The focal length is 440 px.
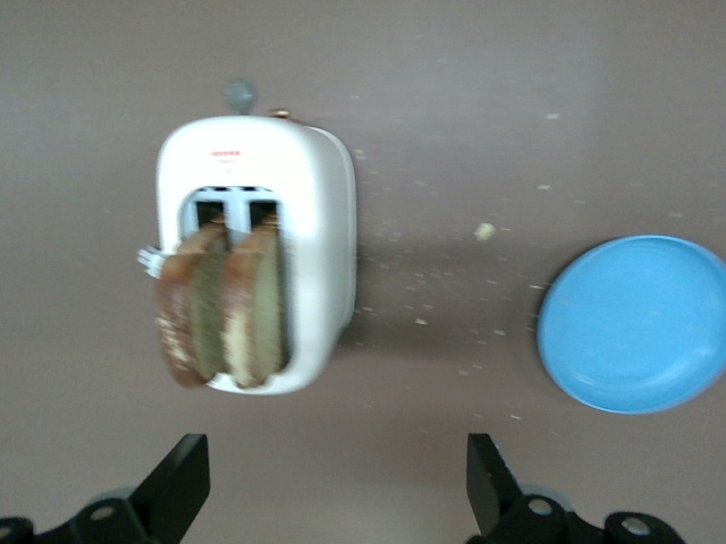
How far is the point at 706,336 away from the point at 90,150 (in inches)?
27.72

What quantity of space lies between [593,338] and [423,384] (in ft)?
0.644

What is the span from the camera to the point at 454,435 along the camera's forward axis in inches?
20.94

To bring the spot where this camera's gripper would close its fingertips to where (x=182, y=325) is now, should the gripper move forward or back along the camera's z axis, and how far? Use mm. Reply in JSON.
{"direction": "forward", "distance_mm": 109}

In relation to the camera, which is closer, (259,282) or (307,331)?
(259,282)

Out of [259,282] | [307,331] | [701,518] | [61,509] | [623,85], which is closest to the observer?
[259,282]

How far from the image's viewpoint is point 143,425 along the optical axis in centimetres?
57.1

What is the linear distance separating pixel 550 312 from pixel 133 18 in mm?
538

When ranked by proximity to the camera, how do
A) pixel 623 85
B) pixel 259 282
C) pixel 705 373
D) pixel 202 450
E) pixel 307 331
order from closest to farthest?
pixel 202 450, pixel 259 282, pixel 307 331, pixel 623 85, pixel 705 373

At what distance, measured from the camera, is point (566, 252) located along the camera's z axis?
0.467 meters

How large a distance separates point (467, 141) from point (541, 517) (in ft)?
1.332

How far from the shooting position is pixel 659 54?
0.416 m

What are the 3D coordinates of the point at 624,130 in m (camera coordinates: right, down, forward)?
(0.257, -0.145, 0.434)

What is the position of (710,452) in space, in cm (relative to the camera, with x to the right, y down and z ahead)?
(39.9, 20.4, 50.6)

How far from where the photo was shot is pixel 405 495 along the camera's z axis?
55.9 cm

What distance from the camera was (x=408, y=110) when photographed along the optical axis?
44.8cm

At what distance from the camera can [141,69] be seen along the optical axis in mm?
463

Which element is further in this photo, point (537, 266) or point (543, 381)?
point (543, 381)

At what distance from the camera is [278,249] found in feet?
1.068

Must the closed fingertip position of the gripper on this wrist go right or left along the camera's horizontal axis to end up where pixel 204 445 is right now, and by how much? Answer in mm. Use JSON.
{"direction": "left", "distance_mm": 46}

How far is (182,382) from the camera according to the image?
0.966 ft

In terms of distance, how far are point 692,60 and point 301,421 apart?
0.564m

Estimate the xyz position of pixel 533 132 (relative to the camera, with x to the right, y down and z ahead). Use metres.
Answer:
(0.169, -0.146, 0.442)

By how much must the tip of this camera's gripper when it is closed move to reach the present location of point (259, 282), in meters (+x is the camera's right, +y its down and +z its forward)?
(-0.060, -0.058, 0.122)

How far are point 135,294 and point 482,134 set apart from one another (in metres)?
0.436

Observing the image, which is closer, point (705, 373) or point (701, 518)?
point (705, 373)

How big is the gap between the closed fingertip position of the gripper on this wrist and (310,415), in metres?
0.400
